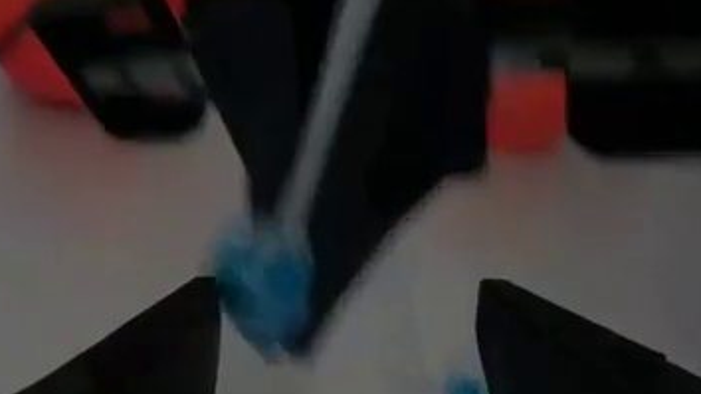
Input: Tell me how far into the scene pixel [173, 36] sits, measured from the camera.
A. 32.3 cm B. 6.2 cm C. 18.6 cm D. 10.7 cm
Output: C
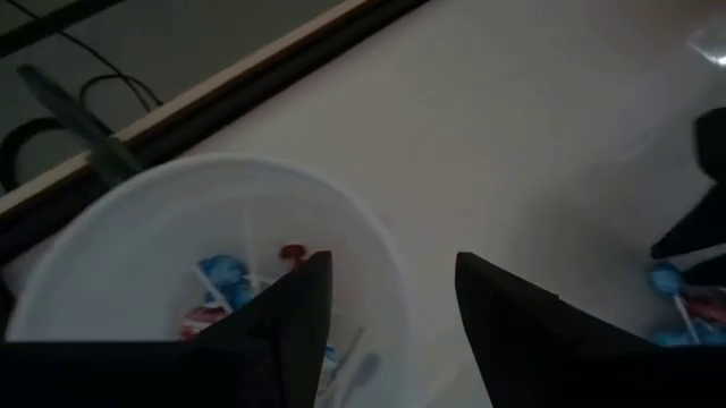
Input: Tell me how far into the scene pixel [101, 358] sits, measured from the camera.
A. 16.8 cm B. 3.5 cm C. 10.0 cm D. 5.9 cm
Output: B
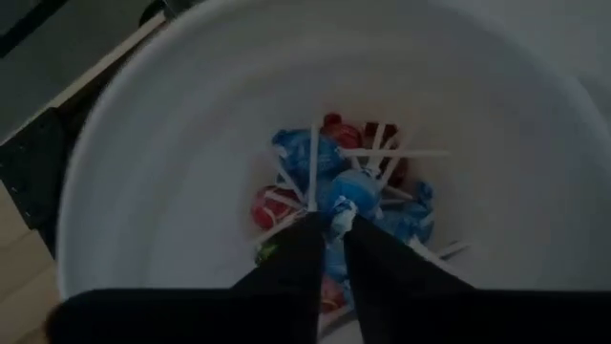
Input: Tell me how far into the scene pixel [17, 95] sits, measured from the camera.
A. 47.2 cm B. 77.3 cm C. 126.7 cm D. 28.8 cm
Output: C
